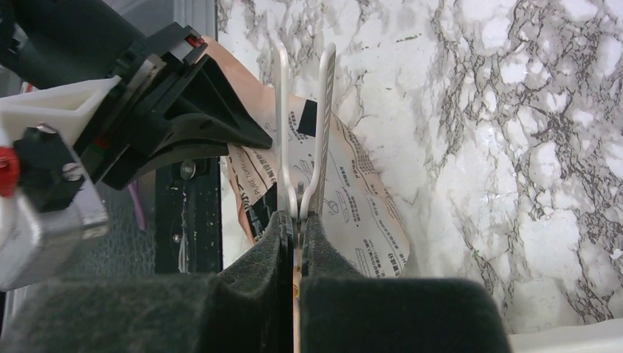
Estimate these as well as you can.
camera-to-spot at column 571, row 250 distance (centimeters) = 26
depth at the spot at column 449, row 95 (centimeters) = 32
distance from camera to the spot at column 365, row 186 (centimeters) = 30
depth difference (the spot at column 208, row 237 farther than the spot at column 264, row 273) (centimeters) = 36
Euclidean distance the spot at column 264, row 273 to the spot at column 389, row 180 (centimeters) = 27
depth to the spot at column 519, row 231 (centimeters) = 28
